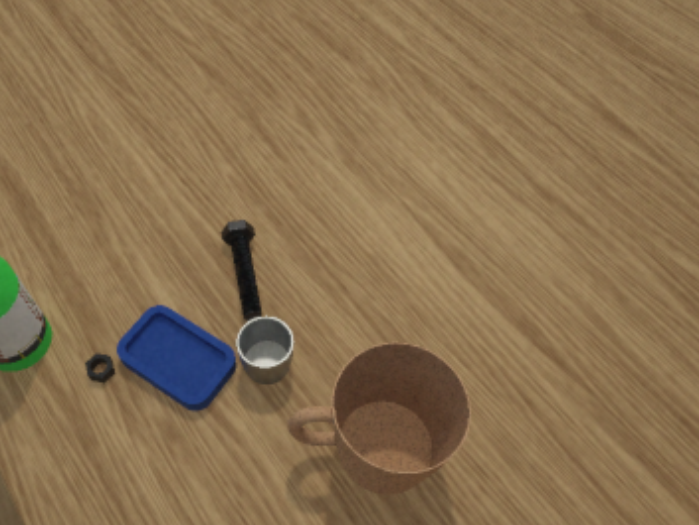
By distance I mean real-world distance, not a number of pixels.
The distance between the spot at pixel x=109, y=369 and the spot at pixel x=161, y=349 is 4.2 centimeters.
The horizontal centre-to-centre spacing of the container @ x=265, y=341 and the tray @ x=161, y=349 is 7.1 centimeters.
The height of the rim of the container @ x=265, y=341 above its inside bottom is 3.4 centimeters.
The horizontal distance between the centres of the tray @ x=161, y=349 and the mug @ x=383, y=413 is 17.3 centimeters.
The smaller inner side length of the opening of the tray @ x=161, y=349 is 4.3 centimeters.
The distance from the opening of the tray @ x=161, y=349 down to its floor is 0.8 centimeters.
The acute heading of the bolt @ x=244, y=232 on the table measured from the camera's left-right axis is 77°.
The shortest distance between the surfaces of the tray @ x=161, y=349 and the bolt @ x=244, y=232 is 2.7 centimeters.
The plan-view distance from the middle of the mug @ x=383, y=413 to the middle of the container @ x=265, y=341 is 11.1 centimeters.
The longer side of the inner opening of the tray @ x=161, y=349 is 7.4 centimeters.
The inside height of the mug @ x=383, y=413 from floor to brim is 8.3 centimeters.
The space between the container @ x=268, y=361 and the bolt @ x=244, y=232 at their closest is 1.7 centimeters.
